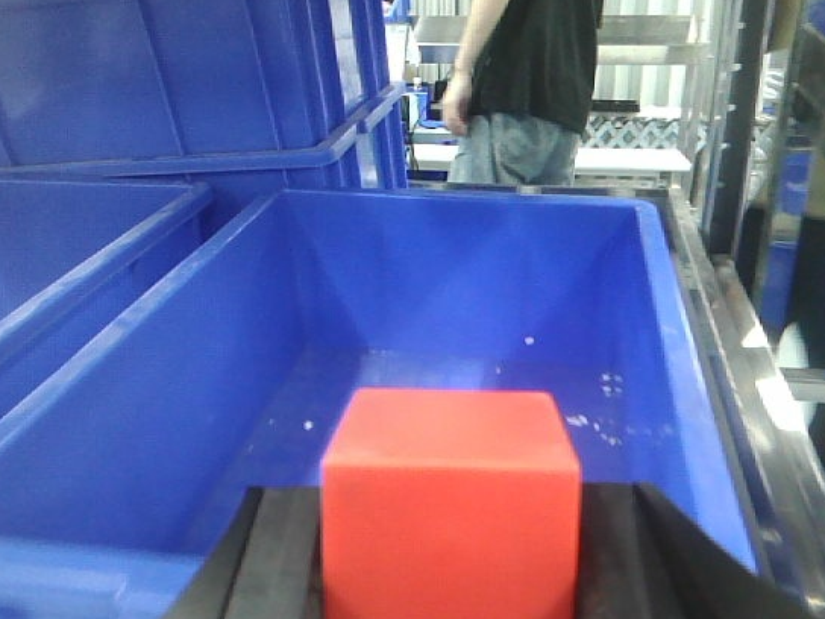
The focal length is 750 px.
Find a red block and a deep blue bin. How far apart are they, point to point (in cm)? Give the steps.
Red block: pixel (451, 542), depth ≈ 10.1 cm
Deep blue bin: pixel (191, 389), depth ≈ 53.8 cm
Gap across the image ≈ 18.3 cm
Depth gap = 53.8 - 10.1 = 43.7 cm
Distance = √(gap across the image² + depth gap²) = √(18.3² + 43.7²) = 47.4 cm
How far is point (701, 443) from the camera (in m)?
0.360
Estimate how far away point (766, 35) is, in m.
0.930
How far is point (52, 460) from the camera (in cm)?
39.5
